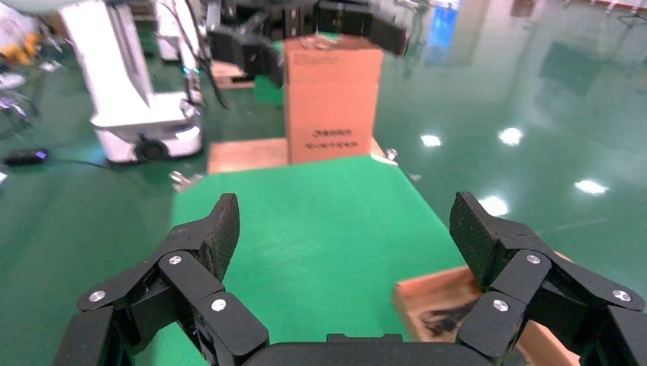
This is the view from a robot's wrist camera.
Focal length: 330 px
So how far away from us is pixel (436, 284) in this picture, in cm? Estimated at 59.1 cm.
